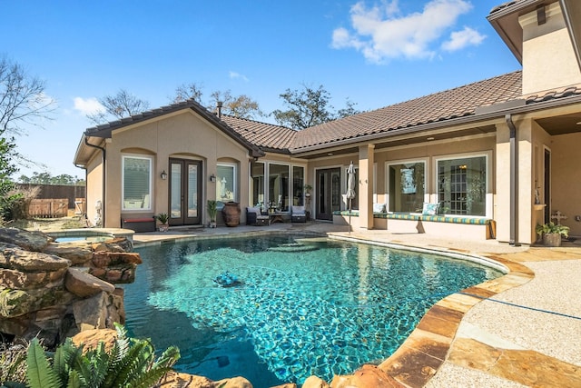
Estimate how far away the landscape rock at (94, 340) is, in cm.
246.8
